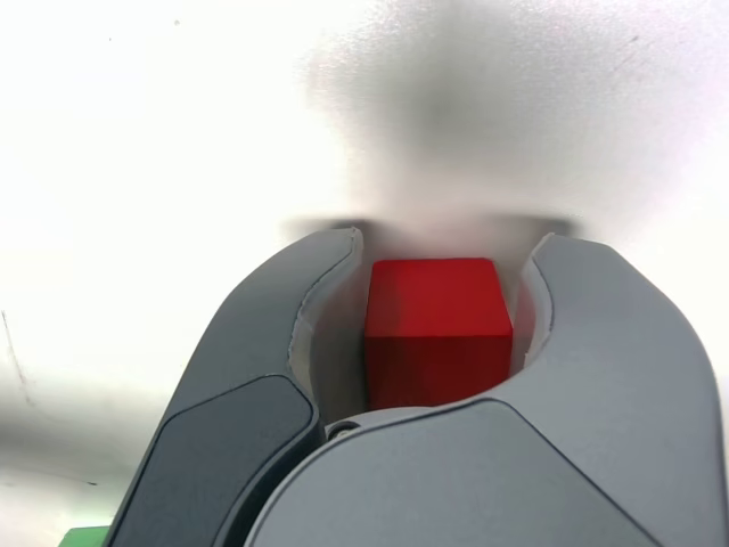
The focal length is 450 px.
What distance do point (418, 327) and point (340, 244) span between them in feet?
0.100

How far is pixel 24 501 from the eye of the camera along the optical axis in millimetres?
261

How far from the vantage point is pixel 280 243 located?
0.151 m

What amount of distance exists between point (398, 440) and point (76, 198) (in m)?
0.143

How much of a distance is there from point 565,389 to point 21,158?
0.169 metres

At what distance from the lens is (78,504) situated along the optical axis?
0.847ft

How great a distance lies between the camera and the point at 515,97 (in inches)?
4.72

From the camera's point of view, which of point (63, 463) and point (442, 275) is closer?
point (442, 275)

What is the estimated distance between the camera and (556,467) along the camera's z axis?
0.175 ft

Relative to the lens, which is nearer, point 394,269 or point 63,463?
point 394,269

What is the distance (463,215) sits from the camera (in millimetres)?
140

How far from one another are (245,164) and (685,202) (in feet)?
0.437

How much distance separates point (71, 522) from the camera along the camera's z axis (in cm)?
27.1

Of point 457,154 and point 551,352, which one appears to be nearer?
point 551,352

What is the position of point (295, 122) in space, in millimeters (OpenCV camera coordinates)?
(-19, -44, 129)

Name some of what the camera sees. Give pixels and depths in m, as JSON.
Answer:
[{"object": "red cube", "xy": [437, 326], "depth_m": 0.118}]

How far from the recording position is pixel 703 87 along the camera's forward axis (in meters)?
0.115

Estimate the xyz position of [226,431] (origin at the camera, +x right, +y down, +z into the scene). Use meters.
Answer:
(-0.021, 0.024, 0.068)
